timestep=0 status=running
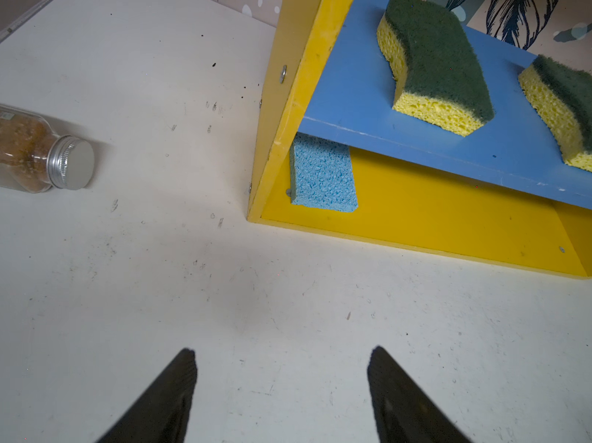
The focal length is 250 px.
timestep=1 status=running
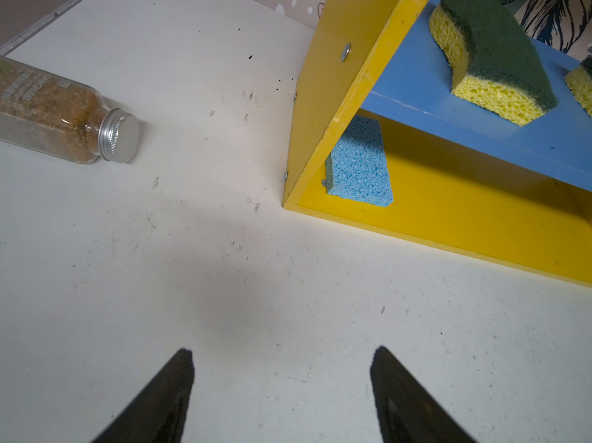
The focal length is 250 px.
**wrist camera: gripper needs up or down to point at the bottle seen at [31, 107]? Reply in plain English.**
For pointing at the bottle seen at [31, 107], the required shift in the wrist image is up.

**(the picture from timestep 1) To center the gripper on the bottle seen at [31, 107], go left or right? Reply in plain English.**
Measured against the claw, the bottle seen at [31, 107] lies left.

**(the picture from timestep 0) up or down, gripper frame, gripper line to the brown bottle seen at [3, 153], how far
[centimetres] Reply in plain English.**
In the gripper frame, the vertical correction needed to align with the brown bottle seen at [3, 153] is 4.3 centimetres up.

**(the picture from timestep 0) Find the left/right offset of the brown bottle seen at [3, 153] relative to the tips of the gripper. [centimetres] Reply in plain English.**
The horizontal offset in the image from the tool tip to the brown bottle seen at [3, 153] is 20.3 centimetres to the left.

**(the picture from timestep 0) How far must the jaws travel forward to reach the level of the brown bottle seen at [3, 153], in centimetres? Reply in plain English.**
The axial distance from the jaws to the brown bottle seen at [3, 153] is 12.6 centimetres.

